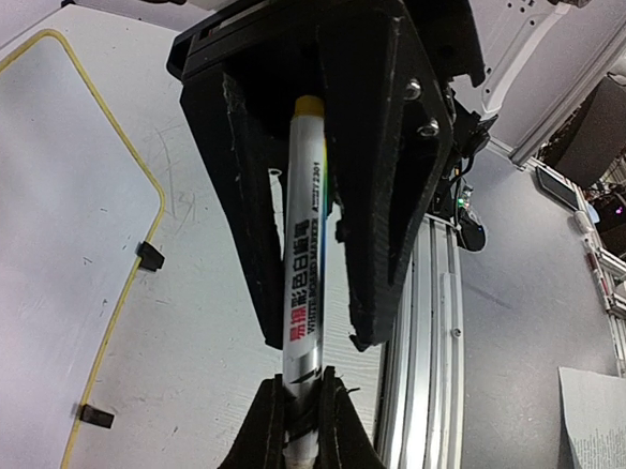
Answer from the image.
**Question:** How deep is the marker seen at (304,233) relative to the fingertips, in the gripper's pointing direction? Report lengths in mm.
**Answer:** 19

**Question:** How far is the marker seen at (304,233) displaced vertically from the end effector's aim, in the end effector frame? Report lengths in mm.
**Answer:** up: 40

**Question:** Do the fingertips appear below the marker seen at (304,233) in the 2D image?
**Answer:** yes

